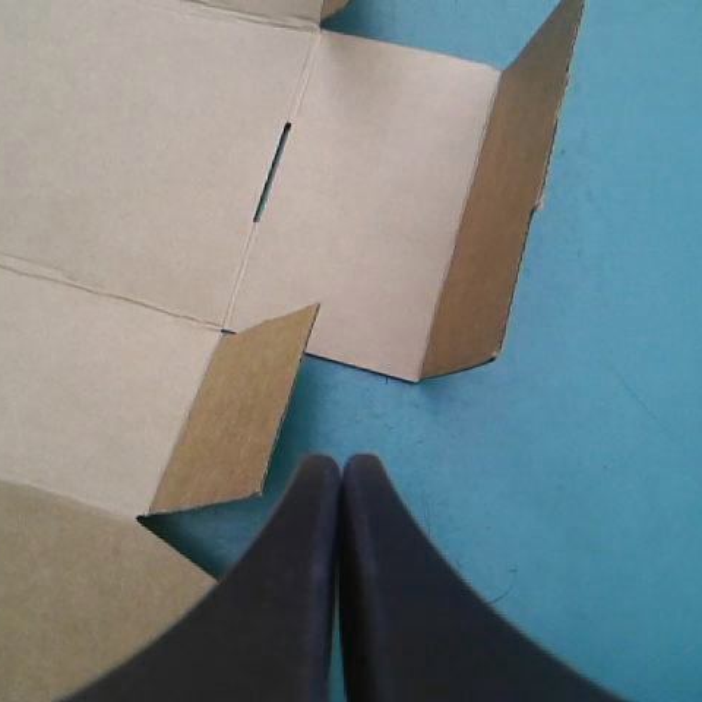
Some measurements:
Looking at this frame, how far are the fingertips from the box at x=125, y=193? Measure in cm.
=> 30.3 cm
